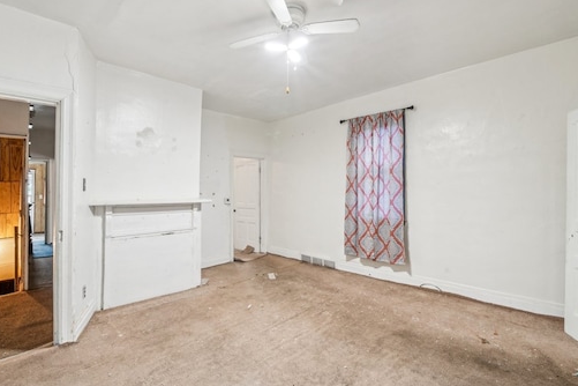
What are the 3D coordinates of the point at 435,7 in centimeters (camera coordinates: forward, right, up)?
(231, 114, 146)

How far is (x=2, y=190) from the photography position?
3.73 meters

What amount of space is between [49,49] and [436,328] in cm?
426

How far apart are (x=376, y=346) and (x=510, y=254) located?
1971 millimetres

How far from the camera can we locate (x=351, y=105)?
468cm

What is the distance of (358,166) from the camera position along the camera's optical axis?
177 inches

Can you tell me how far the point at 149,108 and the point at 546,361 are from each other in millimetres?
4490

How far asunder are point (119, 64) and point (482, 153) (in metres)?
4.33

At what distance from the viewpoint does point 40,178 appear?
7.27 metres

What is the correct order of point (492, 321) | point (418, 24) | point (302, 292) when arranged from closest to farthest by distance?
point (418, 24), point (492, 321), point (302, 292)

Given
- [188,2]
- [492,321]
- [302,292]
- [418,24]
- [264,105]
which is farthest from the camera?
[264,105]

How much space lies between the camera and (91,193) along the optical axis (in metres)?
2.89

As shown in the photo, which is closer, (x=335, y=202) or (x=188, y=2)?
(x=188, y=2)

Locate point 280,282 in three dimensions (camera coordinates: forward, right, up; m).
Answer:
(4.18, -0.14, -1.26)

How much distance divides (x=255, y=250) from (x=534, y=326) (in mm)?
4217

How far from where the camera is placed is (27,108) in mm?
3531

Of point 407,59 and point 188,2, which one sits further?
point 407,59

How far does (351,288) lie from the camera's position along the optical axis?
4011mm

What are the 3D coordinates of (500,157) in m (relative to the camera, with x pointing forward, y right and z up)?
(3.46, 2.35, 0.41)

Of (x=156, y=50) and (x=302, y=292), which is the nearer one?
(x=156, y=50)

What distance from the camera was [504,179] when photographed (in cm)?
343

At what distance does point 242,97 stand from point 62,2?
254 cm

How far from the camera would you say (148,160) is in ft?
11.2
